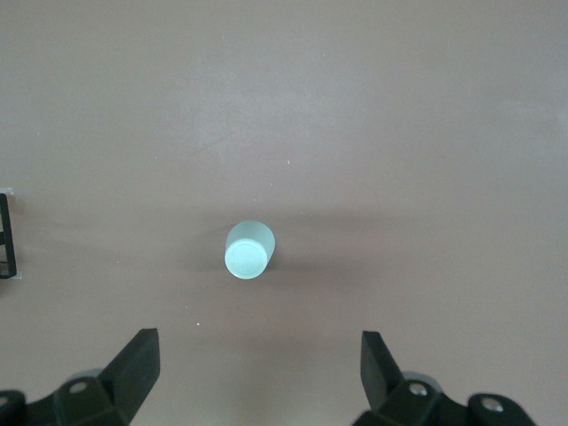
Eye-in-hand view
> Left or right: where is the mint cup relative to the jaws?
Left.
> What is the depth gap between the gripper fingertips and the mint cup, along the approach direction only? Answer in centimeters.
28 cm.
